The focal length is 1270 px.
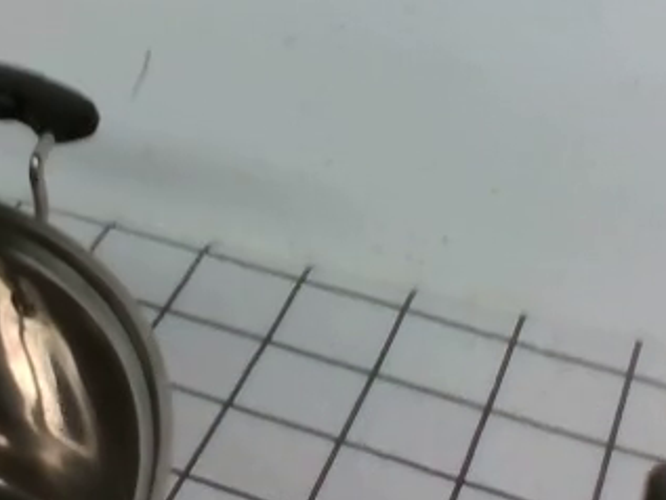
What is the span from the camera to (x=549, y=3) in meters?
0.448

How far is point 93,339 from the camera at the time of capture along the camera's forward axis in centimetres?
37.4

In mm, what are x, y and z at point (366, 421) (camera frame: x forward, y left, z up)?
(523, -14, -70)

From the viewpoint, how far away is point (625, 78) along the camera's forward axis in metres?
0.458

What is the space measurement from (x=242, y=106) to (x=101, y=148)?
78mm

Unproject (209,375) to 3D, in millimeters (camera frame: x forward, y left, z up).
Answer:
(539, 52, -53)

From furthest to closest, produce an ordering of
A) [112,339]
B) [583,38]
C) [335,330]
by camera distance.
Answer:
1. [335,330]
2. [583,38]
3. [112,339]

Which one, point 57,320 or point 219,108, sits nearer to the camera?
point 57,320

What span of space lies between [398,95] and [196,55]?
0.084 metres

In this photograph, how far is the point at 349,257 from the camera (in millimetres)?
567

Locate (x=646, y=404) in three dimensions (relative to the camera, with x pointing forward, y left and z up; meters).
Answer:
(0.537, -0.128, -0.063)

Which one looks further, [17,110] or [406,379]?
[406,379]

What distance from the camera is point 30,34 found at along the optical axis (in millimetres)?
529

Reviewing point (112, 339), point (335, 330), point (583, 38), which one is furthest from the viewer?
point (335, 330)

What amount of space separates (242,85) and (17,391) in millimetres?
168

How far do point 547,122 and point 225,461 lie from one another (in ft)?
0.592

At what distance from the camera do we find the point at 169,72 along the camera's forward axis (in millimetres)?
522

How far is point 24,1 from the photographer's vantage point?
51.8 centimetres

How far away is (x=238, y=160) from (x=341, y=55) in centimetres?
7.8

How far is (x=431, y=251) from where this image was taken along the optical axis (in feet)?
1.804

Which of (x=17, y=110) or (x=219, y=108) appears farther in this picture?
(x=219, y=108)

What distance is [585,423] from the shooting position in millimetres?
528

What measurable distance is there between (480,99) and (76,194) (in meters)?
0.205
